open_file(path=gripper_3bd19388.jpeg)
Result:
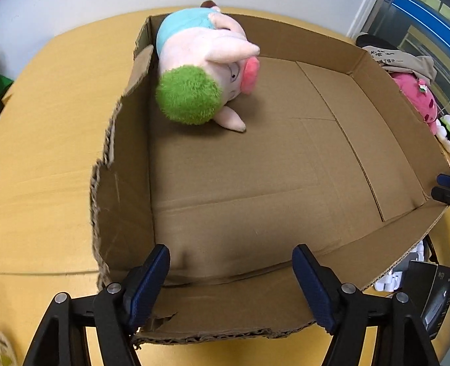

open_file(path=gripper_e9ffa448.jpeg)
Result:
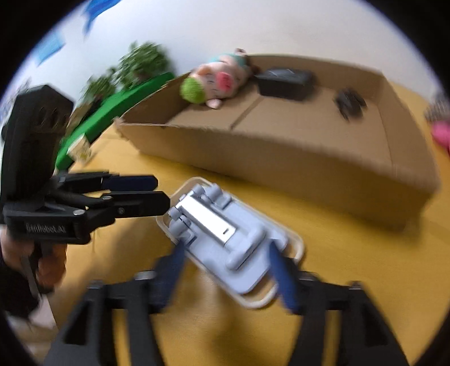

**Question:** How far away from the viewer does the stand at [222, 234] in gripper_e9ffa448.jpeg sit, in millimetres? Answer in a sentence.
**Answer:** The stand at [222, 234] in gripper_e9ffa448.jpeg sits 136 mm from the camera.

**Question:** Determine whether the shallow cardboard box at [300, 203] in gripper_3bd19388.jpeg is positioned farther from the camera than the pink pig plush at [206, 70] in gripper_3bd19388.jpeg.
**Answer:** yep

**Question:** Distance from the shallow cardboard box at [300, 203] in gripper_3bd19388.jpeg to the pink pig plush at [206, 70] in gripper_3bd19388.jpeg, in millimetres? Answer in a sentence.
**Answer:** The real-world distance between the pink pig plush at [206, 70] in gripper_3bd19388.jpeg and the shallow cardboard box at [300, 203] in gripper_3bd19388.jpeg is approximately 153 mm.

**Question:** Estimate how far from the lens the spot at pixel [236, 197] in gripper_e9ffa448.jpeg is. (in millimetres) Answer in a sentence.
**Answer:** The spot at pixel [236, 197] in gripper_e9ffa448.jpeg has a depth from the camera of 186 mm.

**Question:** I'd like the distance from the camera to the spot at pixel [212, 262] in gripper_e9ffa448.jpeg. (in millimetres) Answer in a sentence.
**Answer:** The camera depth at the spot at pixel [212, 262] in gripper_e9ffa448.jpeg is 135 mm.

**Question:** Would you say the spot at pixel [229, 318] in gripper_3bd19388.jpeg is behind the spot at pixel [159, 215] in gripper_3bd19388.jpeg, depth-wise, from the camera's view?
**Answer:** nope

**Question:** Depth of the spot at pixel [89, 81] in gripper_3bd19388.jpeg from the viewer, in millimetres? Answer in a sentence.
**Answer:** The spot at pixel [89, 81] in gripper_3bd19388.jpeg is at a depth of 264 mm.

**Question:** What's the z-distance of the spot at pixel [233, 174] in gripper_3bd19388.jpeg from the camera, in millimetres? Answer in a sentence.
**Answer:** The estimated depth of the spot at pixel [233, 174] in gripper_3bd19388.jpeg from the camera is 198 mm.

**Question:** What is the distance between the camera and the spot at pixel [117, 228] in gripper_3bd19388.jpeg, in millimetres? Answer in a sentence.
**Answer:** The camera sees the spot at pixel [117, 228] in gripper_3bd19388.jpeg at a depth of 105 mm.

